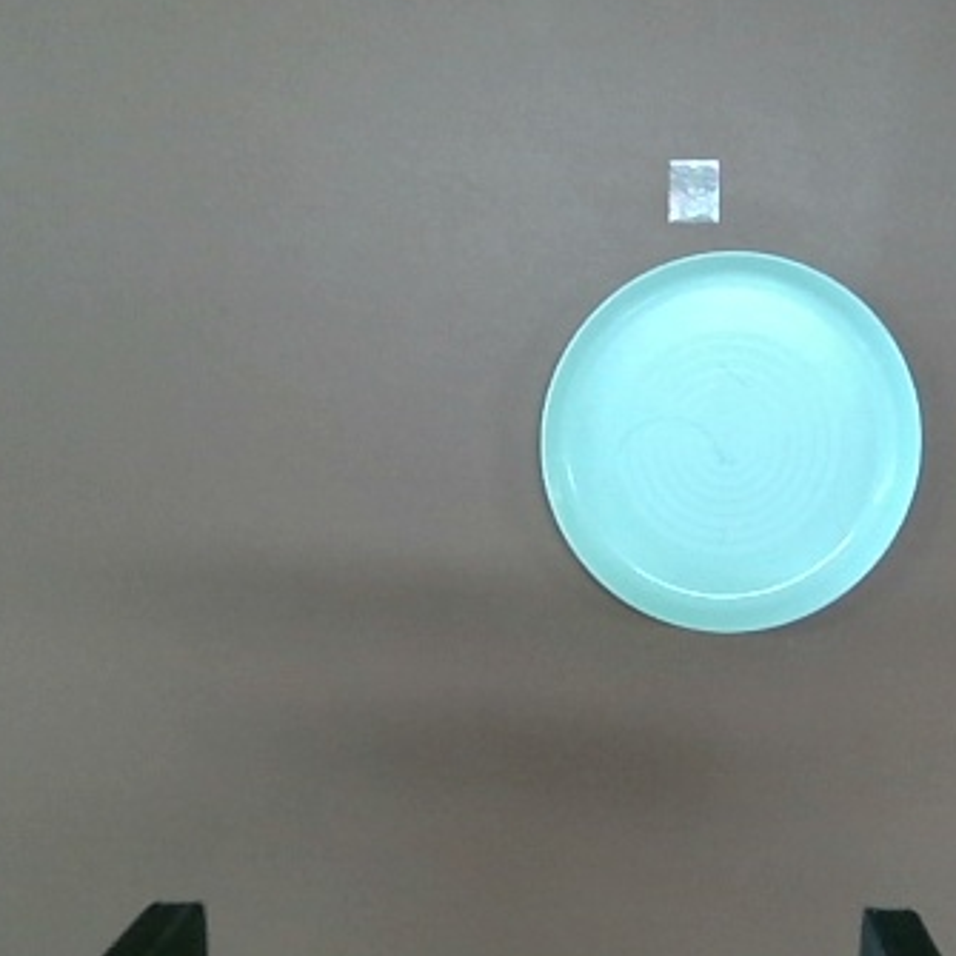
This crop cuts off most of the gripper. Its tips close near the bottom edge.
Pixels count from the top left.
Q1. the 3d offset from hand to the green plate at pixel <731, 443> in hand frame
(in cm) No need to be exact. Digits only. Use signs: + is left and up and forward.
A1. [-7, +6, +38]

